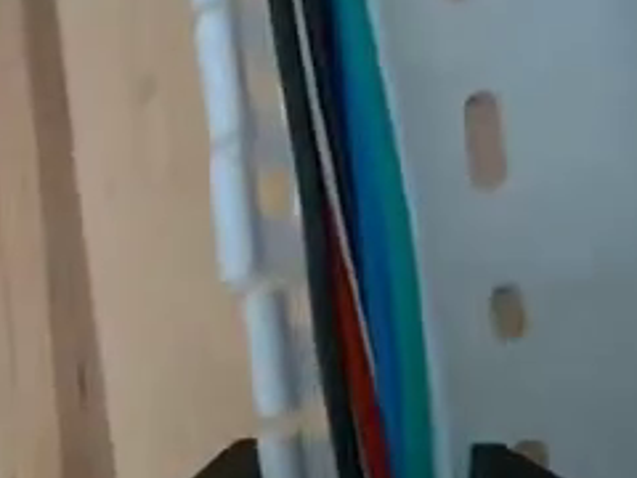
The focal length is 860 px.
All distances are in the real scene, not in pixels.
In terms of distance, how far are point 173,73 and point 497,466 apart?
85mm

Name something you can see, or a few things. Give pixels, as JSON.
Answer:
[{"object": "coloured wires", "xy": [359, 253]}]

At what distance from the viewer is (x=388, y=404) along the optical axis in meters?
0.109

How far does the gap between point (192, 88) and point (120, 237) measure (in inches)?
1.08

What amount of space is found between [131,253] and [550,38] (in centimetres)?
7.4

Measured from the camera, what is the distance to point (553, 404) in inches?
4.62

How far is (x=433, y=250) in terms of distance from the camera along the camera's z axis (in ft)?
0.418

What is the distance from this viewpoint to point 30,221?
151 millimetres

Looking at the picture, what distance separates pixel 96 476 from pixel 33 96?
0.221ft

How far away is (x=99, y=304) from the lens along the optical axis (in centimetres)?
14.6

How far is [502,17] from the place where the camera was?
129 millimetres

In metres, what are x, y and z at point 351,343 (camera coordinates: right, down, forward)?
(0.004, 0.014, 0.111)

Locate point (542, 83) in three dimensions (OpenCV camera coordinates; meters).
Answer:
(0.032, -0.022, 0.126)

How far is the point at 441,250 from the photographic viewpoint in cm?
12.7

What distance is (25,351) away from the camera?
0.488 feet
